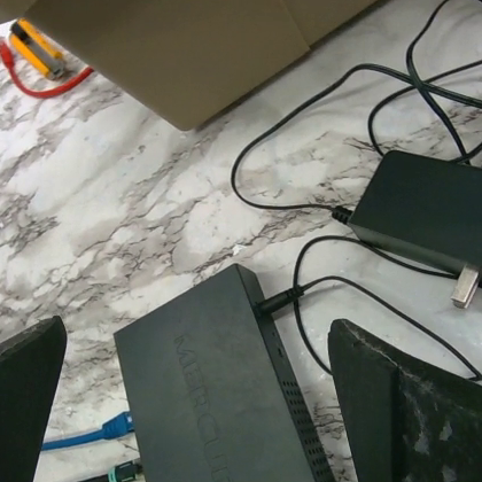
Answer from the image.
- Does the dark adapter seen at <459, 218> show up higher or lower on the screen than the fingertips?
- higher
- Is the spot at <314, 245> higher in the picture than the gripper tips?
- yes
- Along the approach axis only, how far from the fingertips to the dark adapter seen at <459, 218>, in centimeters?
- 6.3 centimeters
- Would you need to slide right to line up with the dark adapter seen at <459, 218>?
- yes
